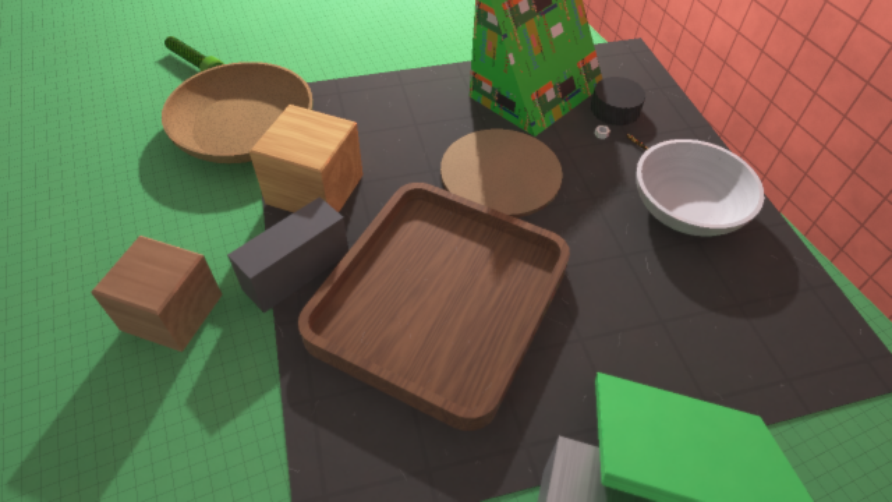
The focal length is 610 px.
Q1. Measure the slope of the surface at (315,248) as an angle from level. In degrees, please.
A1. 90

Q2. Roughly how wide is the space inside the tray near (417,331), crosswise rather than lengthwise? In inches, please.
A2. 4.4

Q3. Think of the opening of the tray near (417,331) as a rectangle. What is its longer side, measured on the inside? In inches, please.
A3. 5.0

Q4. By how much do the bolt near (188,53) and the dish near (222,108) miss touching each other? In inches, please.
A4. 0.4

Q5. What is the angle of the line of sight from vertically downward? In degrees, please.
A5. 38

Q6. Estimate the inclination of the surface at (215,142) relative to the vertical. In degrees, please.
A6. 90

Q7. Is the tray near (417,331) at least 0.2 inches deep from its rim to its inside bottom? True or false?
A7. True

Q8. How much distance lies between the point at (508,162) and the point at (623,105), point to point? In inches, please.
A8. 4.2

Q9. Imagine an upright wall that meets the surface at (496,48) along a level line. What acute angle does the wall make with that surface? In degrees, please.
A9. 1

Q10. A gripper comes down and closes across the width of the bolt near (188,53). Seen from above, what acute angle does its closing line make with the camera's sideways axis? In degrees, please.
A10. 52

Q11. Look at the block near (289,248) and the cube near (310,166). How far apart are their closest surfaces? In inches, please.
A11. 0.3

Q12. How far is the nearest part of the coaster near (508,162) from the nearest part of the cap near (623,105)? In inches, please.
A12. 2.3

